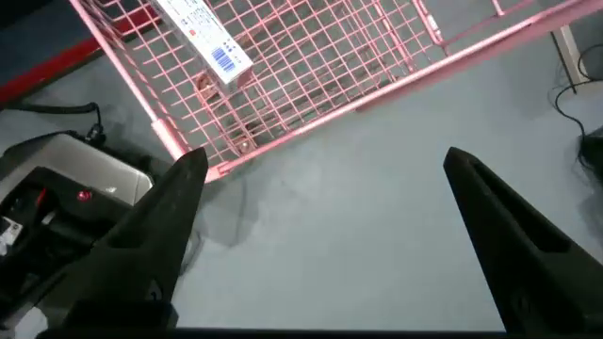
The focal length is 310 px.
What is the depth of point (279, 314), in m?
1.12
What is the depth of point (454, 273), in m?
1.14
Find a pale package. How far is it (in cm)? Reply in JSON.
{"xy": [189, 15], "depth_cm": 36.2}
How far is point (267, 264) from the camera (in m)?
1.09
